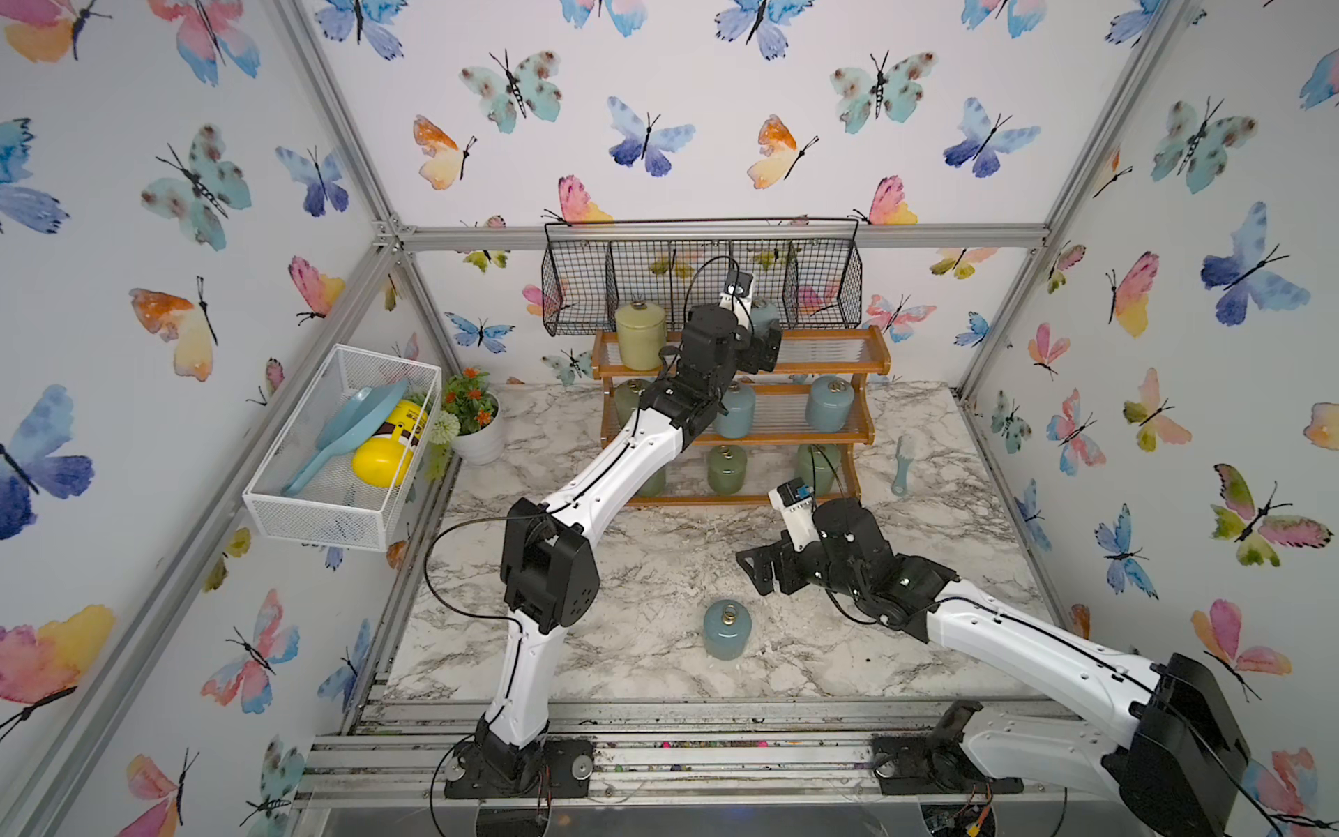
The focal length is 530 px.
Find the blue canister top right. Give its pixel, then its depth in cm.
(727, 626), 80.5 cm
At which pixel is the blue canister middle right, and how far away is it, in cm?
(828, 402), 91.6 cm
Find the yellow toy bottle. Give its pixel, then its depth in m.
(386, 457), 0.710 m
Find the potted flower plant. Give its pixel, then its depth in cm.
(469, 424), 103.3 cm
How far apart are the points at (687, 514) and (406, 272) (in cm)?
70.5
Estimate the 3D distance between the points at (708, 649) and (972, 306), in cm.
85.8
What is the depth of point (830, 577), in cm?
66.1
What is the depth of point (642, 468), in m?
0.59
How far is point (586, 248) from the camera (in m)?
0.95
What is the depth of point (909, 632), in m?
0.58
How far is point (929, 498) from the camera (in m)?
1.05
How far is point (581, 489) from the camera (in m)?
0.55
